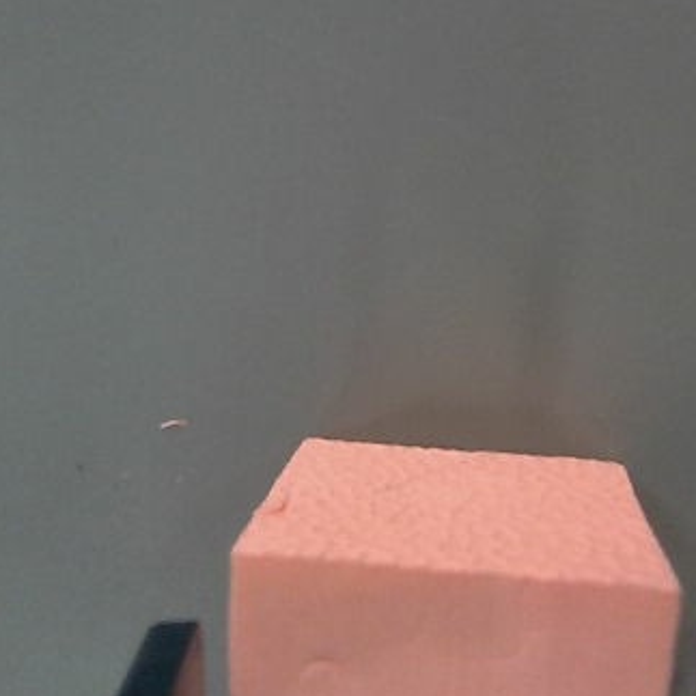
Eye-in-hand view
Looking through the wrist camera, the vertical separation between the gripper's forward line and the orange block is 0.021 metres up.
